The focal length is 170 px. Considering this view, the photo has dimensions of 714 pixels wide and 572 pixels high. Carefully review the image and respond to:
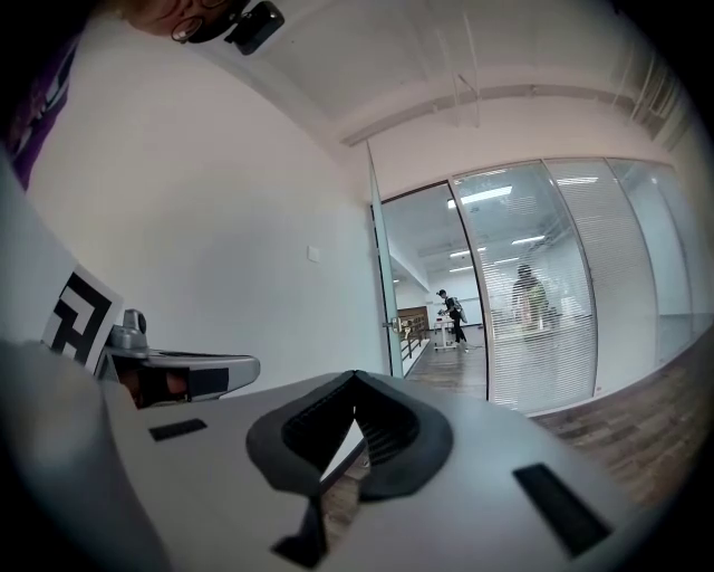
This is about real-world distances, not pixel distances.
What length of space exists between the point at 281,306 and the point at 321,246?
48.6 cm

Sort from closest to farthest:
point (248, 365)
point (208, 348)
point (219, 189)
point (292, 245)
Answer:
1. point (248, 365)
2. point (208, 348)
3. point (219, 189)
4. point (292, 245)

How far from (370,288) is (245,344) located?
1185 mm

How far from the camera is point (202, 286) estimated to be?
442 mm

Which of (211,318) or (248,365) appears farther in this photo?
(211,318)

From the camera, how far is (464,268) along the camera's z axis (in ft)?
14.302

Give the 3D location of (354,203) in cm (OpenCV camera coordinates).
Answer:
(-3.1, -80.3, 157.5)

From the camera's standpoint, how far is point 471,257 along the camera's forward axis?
129.1 centimetres

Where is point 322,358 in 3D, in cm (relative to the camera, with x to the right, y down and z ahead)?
(-19.1, 40.7, 88.1)

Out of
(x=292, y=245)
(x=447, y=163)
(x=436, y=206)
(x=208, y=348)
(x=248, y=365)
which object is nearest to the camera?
(x=248, y=365)

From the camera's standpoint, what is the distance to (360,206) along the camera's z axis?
5.639 ft

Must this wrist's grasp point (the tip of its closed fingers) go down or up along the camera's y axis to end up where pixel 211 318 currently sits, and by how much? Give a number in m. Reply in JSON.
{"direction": "down", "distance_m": 0.061}

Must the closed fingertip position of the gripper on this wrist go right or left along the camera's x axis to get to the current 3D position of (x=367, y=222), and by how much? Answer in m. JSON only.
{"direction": "right", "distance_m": 0.118}

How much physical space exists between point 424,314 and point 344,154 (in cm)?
440.1

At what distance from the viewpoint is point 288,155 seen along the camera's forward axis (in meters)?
0.863

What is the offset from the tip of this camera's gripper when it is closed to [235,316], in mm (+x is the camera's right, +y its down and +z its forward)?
(-436, 63, 425)

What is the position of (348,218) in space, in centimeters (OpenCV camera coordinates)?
(-7.7, -58.3, 141.8)

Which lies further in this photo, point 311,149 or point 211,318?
point 311,149

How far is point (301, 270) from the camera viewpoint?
2.819 ft

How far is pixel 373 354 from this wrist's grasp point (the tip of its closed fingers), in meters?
1.414

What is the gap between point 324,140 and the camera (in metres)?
1.271

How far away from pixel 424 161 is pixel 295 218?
5.298ft

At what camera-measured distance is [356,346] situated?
3.902ft

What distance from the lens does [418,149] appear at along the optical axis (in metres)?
1.576

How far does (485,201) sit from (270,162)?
1720 millimetres

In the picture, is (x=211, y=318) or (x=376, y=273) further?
(x=376, y=273)

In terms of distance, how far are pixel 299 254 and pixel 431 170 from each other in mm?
1639
